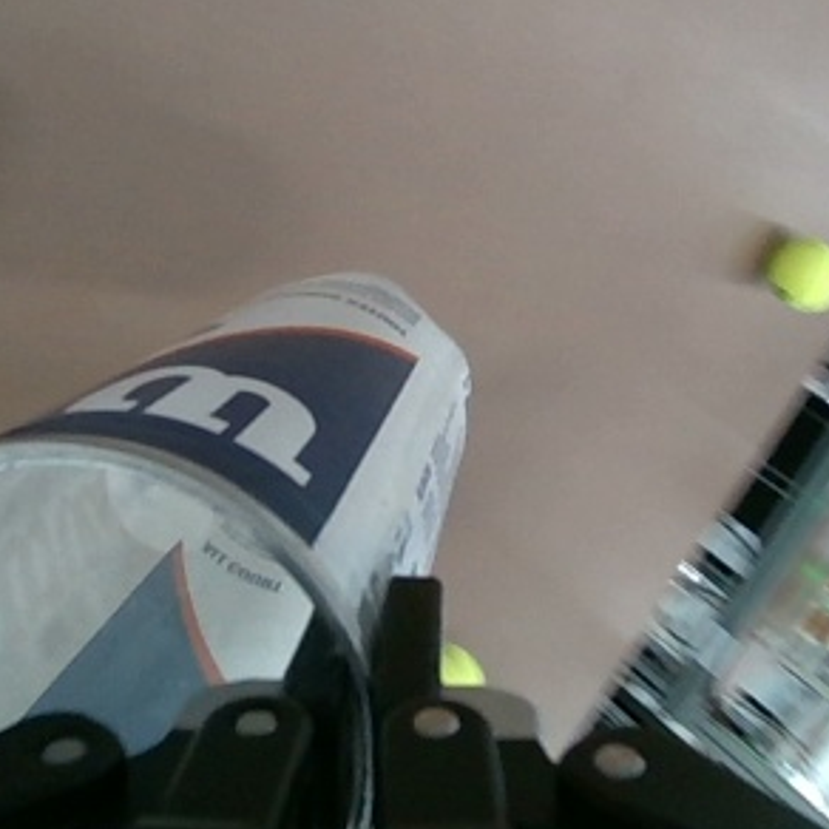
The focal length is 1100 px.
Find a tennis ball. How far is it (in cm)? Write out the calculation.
Pixel: (807, 271)
Opposite edges: (806, 239), (806, 310)
Apparent span = 310 - 239 = 71 px
True span ≈ 6.6 cm
Depth = focal length · true span / apparent span = 1100 · 6.6 / 71 = 102.3 cm
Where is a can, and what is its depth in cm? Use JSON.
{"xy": [143, 552], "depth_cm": 21.5}
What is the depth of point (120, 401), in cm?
15.7
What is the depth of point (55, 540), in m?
0.198
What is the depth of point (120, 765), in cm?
11.0
